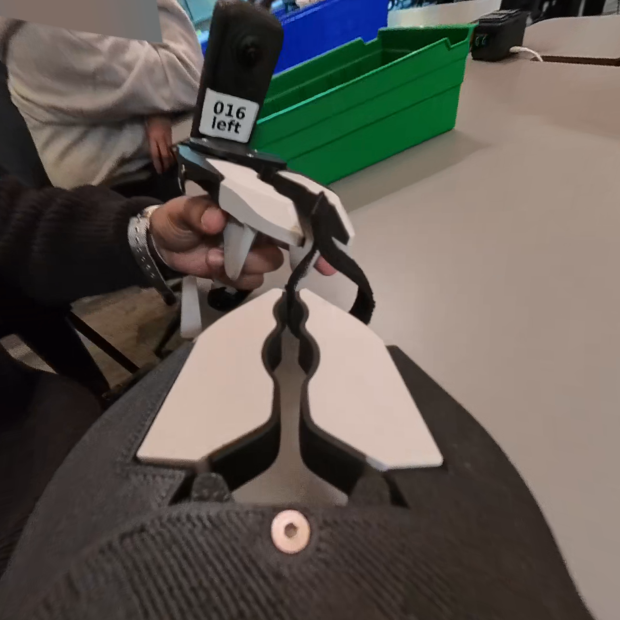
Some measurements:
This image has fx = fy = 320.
The spot at pixel (546, 219) appears at a camera distance of 11 in.
Measured from the camera, the spot at pixel (336, 212) is 7 in away.
The camera sees the spot at pixel (407, 359) at a depth of 4 in.
Relative to the spot at pixel (439, 129), the spot at pixel (118, 368) is further back by 37 in.
